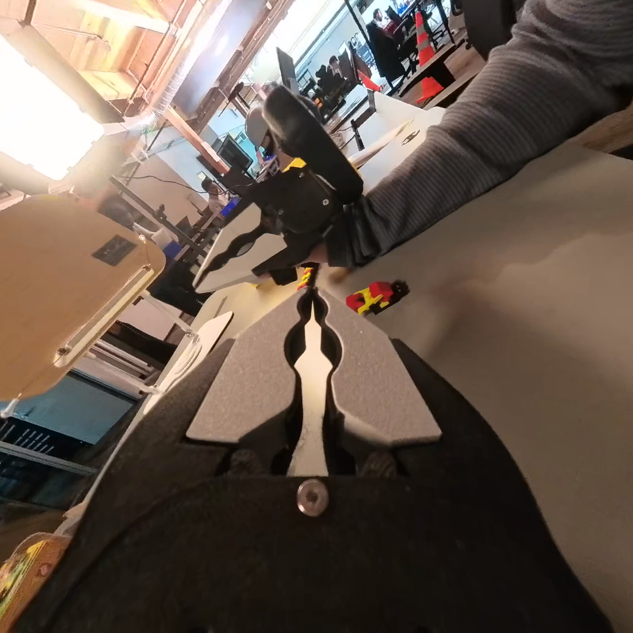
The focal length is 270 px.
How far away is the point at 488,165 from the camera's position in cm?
22.0

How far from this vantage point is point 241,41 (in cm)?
475.3

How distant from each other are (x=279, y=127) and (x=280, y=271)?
0.119 meters

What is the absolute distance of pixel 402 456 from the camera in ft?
0.200

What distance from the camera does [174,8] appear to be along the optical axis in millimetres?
4124

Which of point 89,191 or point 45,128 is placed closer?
point 45,128

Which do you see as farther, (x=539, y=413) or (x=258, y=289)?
(x=258, y=289)

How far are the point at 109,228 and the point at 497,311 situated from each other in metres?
0.645

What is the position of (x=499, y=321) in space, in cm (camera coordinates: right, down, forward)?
(10.7, 0.3, 15.5)

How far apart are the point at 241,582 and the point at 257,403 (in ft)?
0.120

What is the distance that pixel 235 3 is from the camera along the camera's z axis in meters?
4.378

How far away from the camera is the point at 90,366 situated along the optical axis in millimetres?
3470

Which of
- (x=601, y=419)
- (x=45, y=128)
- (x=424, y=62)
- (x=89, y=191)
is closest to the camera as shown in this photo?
(x=601, y=419)

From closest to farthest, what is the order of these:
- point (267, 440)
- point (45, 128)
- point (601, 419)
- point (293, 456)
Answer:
1. point (267, 440)
2. point (601, 419)
3. point (293, 456)
4. point (45, 128)

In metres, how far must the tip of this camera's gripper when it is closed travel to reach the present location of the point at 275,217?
0.150

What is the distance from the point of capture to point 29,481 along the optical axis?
3.332m

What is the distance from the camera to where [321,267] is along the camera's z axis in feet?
1.253

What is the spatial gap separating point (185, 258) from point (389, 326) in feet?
8.277

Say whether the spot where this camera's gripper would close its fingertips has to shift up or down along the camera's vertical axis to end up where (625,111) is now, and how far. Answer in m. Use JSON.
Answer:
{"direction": "up", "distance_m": 0.140}

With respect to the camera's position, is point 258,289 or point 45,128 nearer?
point 258,289

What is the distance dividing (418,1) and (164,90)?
4262 millimetres

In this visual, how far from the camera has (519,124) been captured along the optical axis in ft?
0.668

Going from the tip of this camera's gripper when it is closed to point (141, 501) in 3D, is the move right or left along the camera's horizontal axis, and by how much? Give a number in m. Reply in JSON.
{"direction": "left", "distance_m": 0.035}

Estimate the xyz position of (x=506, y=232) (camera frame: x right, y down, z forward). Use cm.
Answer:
(13.8, -6.1, 19.3)

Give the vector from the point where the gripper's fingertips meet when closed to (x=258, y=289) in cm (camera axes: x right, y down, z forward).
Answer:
(-11.3, -3.7, 36.8)

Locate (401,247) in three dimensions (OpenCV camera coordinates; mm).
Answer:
(87, -72, 274)

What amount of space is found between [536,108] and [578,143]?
0.044 m
